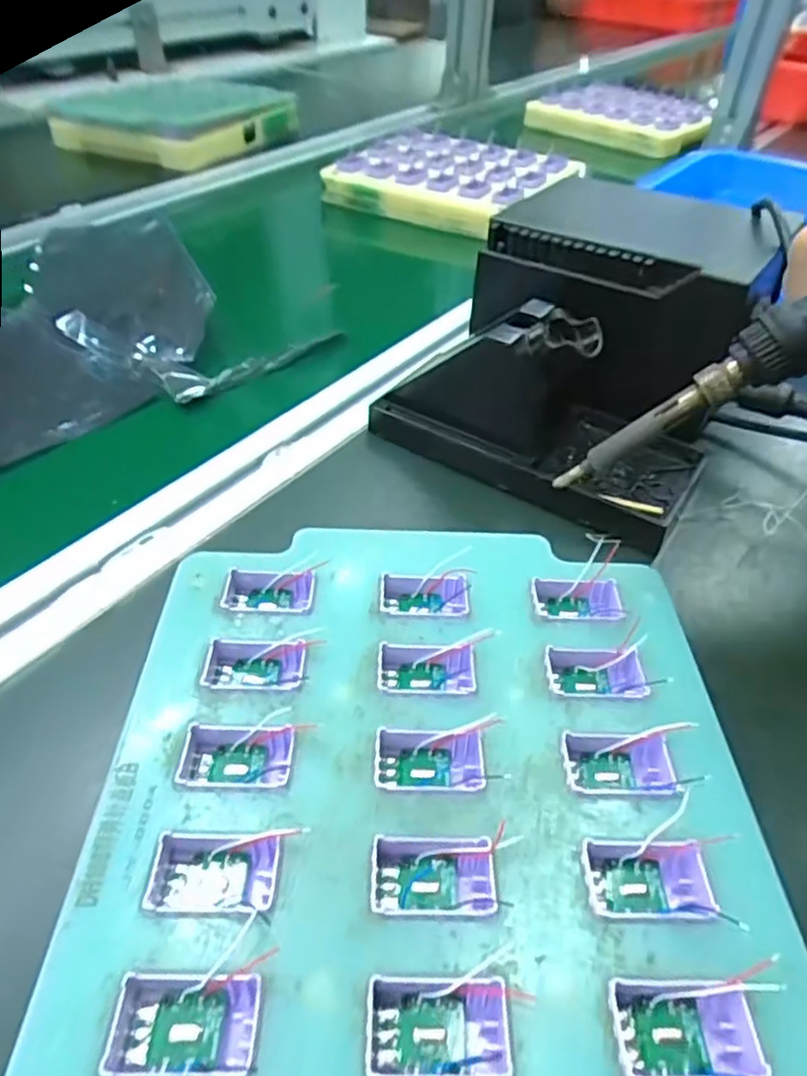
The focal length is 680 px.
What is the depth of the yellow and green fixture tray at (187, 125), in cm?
73.5
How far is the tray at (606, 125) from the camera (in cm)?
84.5
